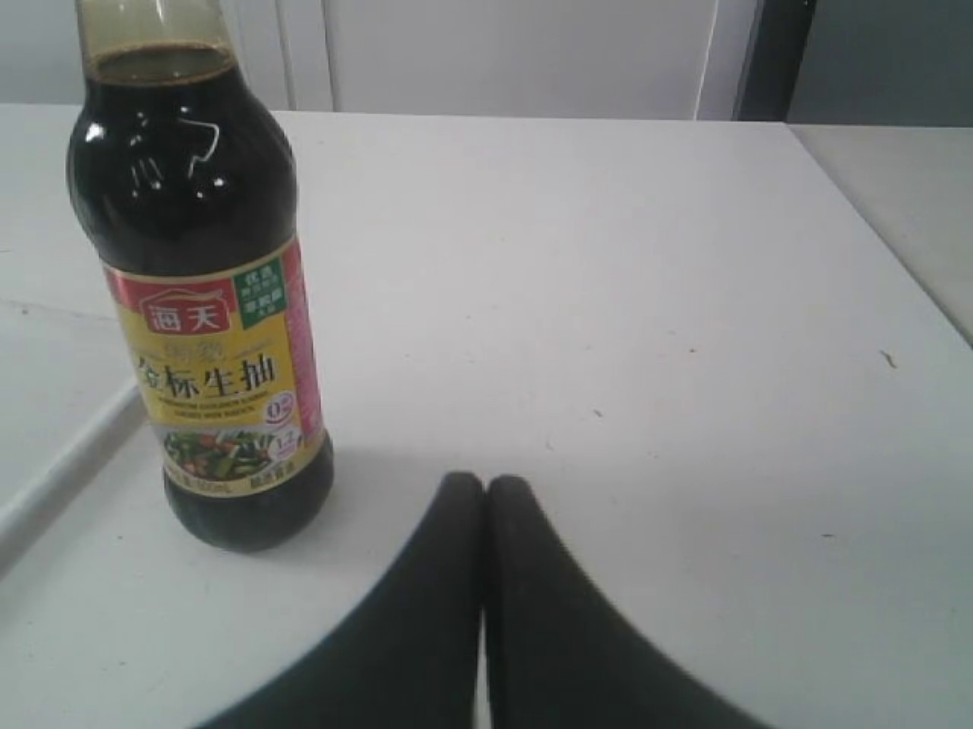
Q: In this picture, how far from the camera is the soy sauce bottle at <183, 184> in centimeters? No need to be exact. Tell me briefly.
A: The soy sauce bottle at <183, 184> is at a depth of 21 centimetres.
